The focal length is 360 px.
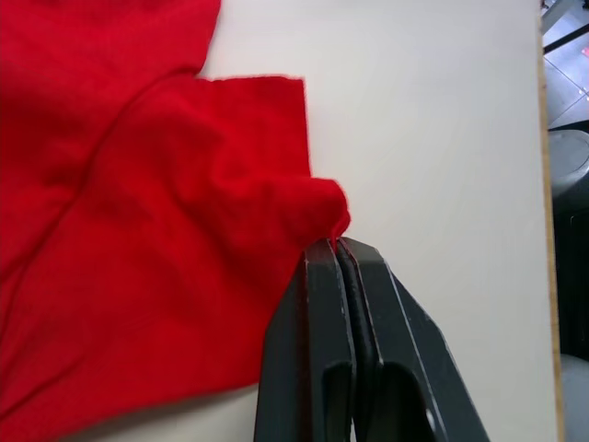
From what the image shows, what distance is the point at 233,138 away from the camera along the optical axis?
12.6 cm

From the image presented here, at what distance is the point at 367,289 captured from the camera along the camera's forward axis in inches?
2.62

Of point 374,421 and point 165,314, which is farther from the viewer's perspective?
point 165,314

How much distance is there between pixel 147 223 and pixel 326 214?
0.181 ft

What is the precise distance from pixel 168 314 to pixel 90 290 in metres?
0.024

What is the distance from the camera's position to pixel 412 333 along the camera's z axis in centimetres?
6.1

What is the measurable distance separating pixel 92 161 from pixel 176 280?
0.051 meters

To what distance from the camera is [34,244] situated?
10.7 centimetres

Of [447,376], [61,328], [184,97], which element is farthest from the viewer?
[184,97]

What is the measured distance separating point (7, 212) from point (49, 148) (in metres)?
0.024

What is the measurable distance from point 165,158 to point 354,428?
9.7cm

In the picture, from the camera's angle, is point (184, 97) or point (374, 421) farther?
point (184, 97)

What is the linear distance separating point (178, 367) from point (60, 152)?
0.261 feet

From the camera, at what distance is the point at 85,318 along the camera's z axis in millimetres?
98

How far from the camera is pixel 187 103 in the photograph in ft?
0.427

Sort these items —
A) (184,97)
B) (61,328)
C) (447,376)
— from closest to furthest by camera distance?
(447,376)
(61,328)
(184,97)

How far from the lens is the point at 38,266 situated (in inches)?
4.07

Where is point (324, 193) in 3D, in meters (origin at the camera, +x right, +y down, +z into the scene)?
(0.009, -0.007, 0.105)

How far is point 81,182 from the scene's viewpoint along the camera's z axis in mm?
117

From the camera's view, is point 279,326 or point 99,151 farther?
point 99,151

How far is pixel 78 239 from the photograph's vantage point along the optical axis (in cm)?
10.9

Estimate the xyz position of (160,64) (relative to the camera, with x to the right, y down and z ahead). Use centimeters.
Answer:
(-5.0, -5.8, 13.5)

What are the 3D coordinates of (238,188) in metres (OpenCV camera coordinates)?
(-0.017, -0.010, 0.113)
